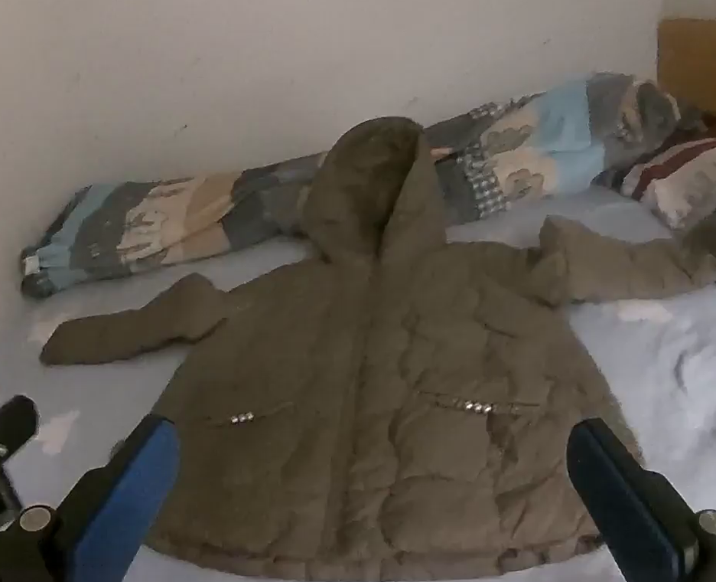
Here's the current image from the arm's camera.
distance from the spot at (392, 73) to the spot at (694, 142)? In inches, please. approximately 34.6 inches
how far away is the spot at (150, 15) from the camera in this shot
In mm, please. approximately 1207 millimeters
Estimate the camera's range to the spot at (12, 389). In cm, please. approximately 69.2 centimeters
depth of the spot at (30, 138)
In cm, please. approximately 108.2 centimeters
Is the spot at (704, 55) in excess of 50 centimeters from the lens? yep
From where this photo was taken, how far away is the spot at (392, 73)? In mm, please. approximately 1305 millimeters
